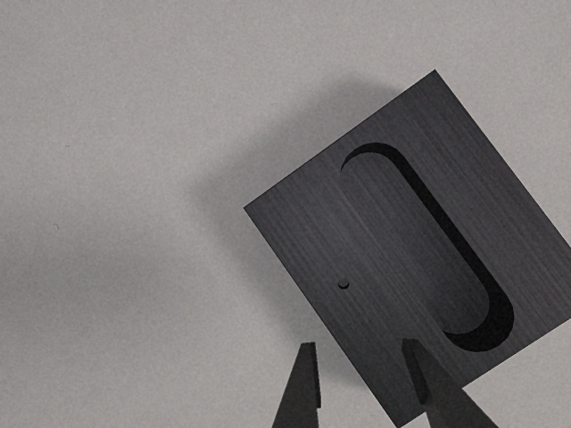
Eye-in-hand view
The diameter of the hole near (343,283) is 4 millimetres.
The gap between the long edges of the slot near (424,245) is 27 millimetres.
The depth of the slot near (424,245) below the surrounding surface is 25 millimetres.
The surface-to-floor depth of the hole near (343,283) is 7 millimetres.
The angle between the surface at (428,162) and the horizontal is 0 deg.
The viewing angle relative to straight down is 6 deg.
